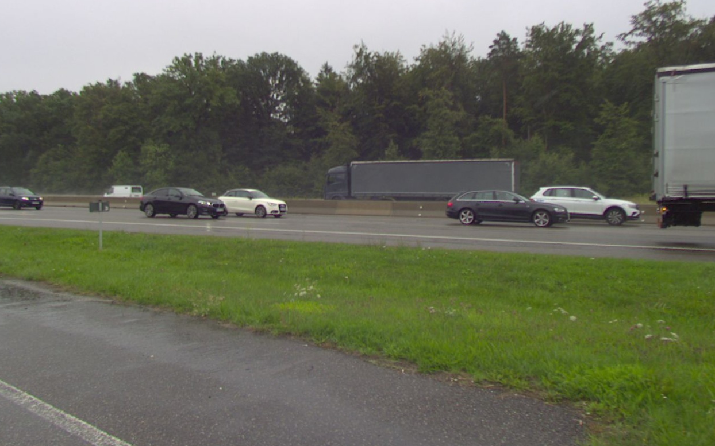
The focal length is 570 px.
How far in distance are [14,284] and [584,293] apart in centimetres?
896

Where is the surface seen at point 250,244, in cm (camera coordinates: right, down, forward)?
(-241, 47, 1274)

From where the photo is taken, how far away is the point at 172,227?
19273 millimetres

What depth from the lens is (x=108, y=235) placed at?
15141 mm

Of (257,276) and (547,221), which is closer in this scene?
(257,276)

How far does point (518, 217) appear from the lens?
22.5 meters

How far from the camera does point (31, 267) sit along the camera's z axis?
35.2 ft

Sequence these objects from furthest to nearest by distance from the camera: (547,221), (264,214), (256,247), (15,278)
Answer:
(264,214), (547,221), (256,247), (15,278)

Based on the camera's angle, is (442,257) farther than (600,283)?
Yes

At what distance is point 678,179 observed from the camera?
44.4ft

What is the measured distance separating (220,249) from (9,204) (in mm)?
32045

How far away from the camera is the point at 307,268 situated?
10483 mm

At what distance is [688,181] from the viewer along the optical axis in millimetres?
13427

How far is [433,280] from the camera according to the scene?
945 cm

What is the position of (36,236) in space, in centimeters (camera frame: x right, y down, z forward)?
(-927, 40, 1587)

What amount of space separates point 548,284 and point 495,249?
253cm

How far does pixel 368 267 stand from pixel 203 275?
291cm

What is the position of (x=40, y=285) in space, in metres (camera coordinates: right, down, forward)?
(-5.19, 1.00, 9.05)

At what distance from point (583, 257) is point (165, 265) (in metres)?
7.95

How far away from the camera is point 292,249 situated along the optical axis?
40.4 feet

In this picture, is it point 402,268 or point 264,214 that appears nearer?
point 402,268

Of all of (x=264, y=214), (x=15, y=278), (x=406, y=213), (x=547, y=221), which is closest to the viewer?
(x=15, y=278)

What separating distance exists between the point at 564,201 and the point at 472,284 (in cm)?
1835
